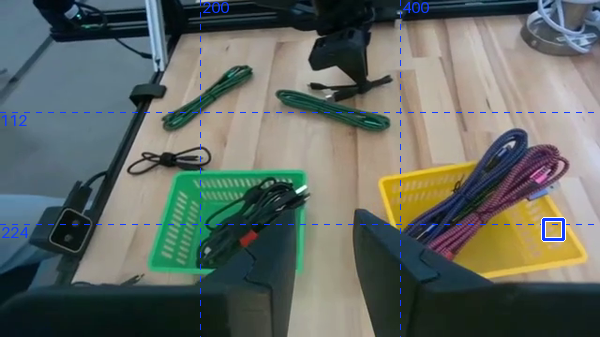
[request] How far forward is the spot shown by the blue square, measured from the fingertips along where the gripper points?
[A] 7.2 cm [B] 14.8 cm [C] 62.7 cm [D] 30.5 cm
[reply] [B] 14.8 cm
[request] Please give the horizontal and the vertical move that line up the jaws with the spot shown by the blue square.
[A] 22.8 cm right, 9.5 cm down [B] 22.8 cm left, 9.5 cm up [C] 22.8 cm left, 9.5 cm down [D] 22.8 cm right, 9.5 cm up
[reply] [A] 22.8 cm right, 9.5 cm down
